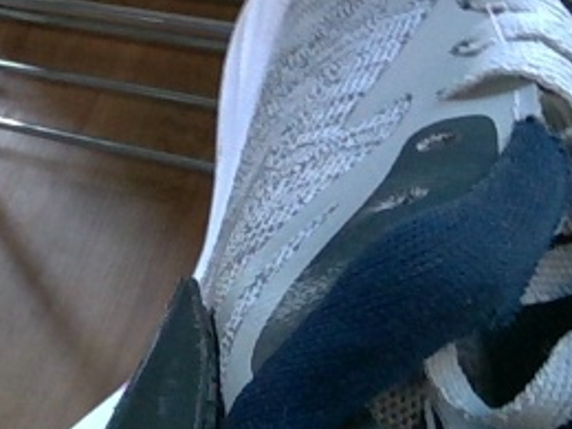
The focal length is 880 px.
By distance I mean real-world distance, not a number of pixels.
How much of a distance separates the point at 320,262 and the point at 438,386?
3.0 centimetres

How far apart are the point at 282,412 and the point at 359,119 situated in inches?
1.74

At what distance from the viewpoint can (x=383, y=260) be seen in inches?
3.02

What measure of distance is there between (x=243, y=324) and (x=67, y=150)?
726 mm

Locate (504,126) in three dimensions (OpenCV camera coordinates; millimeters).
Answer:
(23, -10, 97)

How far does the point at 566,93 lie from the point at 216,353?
0.052 m

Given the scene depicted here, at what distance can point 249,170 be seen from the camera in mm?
119

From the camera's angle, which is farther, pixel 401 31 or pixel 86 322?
pixel 86 322

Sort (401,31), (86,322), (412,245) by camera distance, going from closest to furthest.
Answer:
(412,245)
(401,31)
(86,322)

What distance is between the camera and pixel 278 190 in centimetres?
10.6

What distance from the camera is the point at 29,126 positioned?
30.50 inches

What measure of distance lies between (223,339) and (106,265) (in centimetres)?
64.7

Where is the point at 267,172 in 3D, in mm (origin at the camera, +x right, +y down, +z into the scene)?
(-3, -5, 113)

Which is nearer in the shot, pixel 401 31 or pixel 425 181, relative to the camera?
pixel 425 181

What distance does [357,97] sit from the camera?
0.115 meters

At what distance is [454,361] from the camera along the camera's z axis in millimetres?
112

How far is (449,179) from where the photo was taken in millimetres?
90

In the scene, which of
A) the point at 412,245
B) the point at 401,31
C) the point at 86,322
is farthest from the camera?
the point at 86,322

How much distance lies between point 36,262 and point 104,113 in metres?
0.154

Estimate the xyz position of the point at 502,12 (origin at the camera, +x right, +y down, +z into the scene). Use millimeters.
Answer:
(28, -27, 118)

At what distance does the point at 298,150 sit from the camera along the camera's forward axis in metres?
0.112

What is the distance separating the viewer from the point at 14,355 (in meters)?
0.683
